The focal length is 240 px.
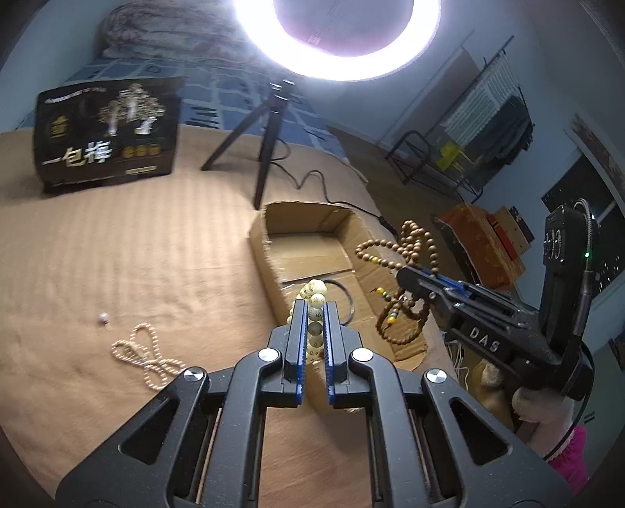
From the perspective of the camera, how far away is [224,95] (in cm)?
59.5

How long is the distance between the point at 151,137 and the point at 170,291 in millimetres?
211

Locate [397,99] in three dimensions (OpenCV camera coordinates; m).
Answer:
(0.708, -1.241, 1.671)

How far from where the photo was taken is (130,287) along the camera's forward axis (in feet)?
0.67

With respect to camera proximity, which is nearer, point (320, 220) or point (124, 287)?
point (124, 287)

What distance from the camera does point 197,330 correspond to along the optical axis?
222 millimetres

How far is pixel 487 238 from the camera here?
128.4 centimetres

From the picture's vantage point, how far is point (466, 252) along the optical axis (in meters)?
1.42

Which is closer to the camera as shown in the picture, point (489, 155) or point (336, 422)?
point (336, 422)

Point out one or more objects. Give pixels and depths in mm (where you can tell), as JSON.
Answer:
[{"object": "tripod", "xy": [270, 129], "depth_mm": 318}, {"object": "cream bead necklace", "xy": [147, 354]}, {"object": "small loose pearl", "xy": [102, 317]}, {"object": "dark ring bangle", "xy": [345, 297]}, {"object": "pale green bead bracelet", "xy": [315, 301]}, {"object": "open cardboard box", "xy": [309, 223], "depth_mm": 370}]

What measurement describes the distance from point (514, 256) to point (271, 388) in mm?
1998

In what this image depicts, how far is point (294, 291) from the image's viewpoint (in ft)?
1.01

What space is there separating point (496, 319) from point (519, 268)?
2019 millimetres

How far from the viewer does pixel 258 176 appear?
356 millimetres

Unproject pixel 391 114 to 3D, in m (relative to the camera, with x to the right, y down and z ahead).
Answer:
(0.686, -1.157, 1.803)

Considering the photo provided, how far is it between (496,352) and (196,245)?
1.033 feet

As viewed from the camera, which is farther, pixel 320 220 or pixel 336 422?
pixel 320 220

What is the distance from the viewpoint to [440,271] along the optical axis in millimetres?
1268
